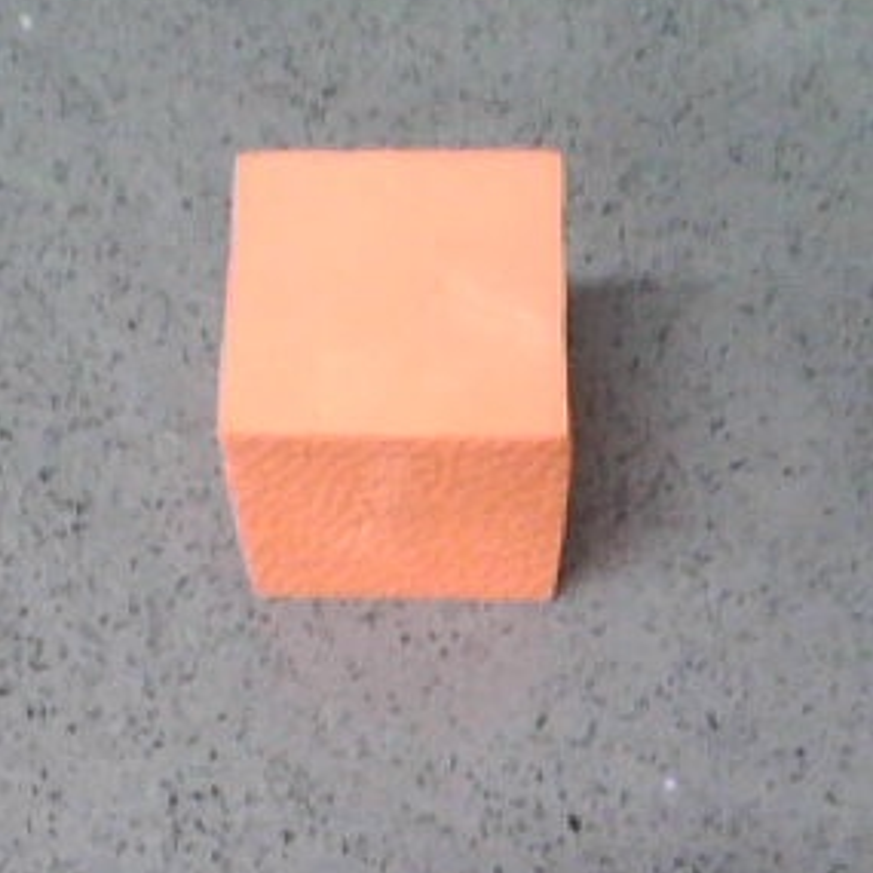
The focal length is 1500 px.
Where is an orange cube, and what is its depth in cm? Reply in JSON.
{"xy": [396, 369], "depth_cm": 24.9}
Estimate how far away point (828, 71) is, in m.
0.358
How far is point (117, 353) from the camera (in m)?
0.327
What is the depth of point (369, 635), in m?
0.293
